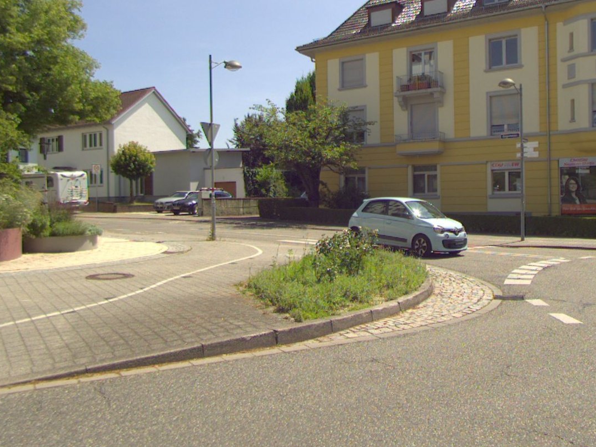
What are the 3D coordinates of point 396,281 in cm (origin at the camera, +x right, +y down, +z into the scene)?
(153, 85, 841)

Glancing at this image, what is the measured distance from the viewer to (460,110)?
29355mm

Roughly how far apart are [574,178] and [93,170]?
37.2 meters

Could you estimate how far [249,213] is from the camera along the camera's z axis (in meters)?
34.0

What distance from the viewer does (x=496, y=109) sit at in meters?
28.5

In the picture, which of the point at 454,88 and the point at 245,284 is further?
the point at 454,88

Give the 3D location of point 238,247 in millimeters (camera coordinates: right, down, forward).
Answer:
(-1507, 580, 14373)

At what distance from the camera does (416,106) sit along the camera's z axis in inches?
1226

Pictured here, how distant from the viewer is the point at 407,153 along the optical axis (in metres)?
31.3

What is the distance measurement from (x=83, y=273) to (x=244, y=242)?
666cm

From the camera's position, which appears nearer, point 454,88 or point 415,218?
point 415,218

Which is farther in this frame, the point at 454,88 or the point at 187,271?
the point at 454,88

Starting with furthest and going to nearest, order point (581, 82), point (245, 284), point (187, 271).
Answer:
point (581, 82), point (187, 271), point (245, 284)

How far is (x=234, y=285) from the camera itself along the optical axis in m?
8.27

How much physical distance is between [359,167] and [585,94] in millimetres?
13400

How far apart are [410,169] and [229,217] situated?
10808mm

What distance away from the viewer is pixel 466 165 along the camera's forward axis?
2938 centimetres

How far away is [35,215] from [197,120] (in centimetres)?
604

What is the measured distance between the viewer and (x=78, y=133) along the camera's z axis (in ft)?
157

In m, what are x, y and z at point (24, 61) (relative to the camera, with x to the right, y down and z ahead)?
(-11.47, -6.58, 23.63)

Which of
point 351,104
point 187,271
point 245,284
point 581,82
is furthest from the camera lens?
point 351,104

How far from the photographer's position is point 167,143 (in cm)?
5081

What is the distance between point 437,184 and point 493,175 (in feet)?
18.2
